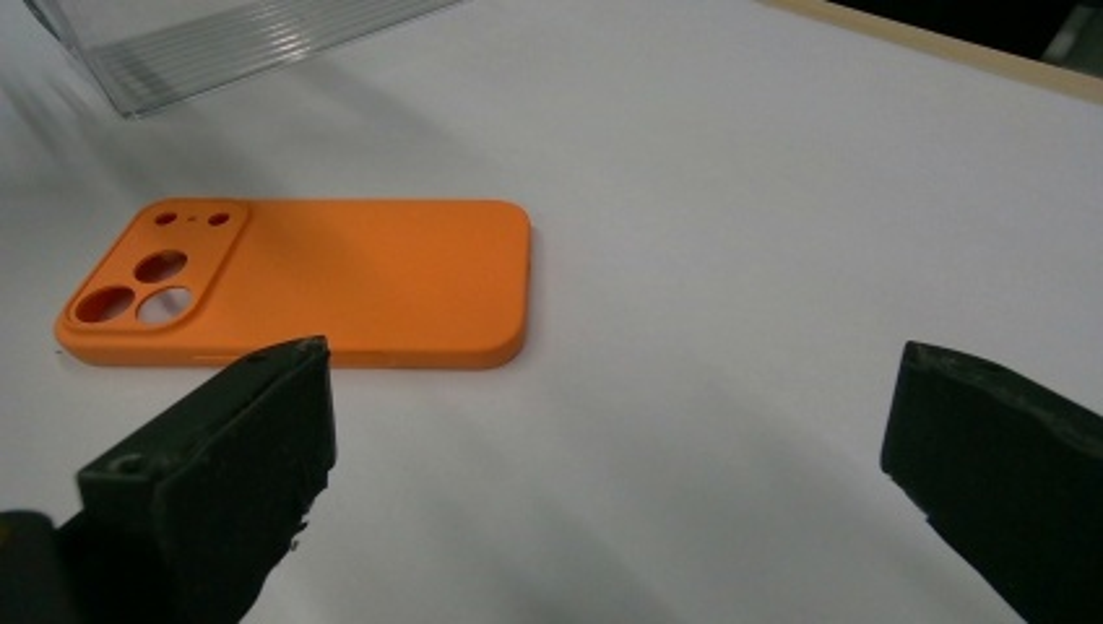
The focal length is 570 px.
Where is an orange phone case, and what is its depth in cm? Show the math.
Position in the image: (227, 276)
Opposite edges: (84, 281), (527, 285)
Apparent size = √((527 − 84)² + (285 − 281)²) = 443 px
Actual size ≈ 15.1 cm
Depth = focal length × actual size / apparent size = 570 × 15.1 / 443 = 19.4 cm
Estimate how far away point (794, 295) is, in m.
0.21
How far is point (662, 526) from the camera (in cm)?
15.1
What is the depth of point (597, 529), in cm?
15.1
